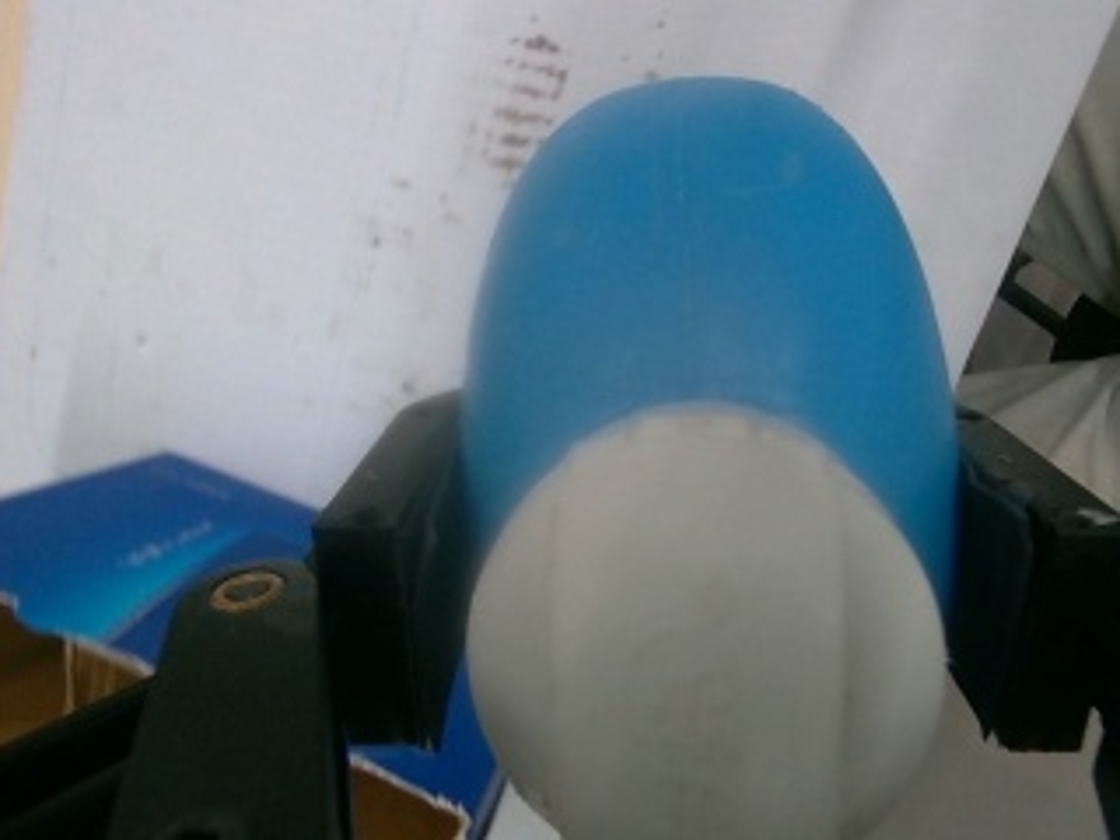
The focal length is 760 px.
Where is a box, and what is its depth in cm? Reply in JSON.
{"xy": [26, 586], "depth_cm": 27.6}
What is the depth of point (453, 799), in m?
0.26
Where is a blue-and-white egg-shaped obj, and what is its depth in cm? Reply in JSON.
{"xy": [712, 449], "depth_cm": 6.2}
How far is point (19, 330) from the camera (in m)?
0.42
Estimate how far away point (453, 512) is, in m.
0.08
